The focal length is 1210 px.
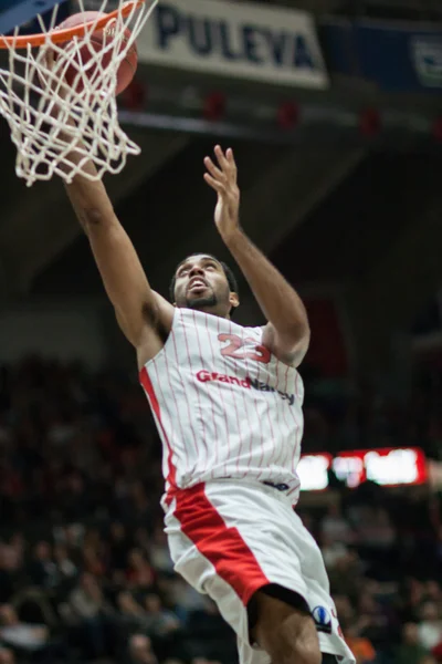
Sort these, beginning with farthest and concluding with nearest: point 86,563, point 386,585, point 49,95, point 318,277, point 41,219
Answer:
1. point 318,277
2. point 41,219
3. point 386,585
4. point 86,563
5. point 49,95

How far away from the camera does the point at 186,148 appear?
1711cm

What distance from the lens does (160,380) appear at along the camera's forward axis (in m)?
4.20

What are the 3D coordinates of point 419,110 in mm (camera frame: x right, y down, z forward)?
(2362, -2638, 14391)

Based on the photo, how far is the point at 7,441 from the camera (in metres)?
13.7

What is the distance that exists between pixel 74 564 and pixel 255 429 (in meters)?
7.53

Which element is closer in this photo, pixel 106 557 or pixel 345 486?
pixel 106 557

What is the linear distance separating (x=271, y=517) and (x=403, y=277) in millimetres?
17347

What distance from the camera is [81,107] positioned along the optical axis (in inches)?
184

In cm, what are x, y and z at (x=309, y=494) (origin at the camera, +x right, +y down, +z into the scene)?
(129, 235, 1756)

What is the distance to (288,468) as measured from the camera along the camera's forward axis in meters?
4.14

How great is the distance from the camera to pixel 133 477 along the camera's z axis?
1404cm

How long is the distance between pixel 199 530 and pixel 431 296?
688 inches

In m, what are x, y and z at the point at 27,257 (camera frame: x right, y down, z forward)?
(-2.83, -1.09, 17.61)

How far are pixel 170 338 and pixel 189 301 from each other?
232 mm

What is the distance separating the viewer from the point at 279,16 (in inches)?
516

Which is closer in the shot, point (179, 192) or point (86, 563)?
point (86, 563)

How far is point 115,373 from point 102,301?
1943 millimetres

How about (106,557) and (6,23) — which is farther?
(106,557)

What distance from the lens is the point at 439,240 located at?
20500 millimetres

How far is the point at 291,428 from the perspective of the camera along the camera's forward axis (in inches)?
165

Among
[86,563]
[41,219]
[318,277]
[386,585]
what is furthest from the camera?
[318,277]

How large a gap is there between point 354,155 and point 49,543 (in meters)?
8.69
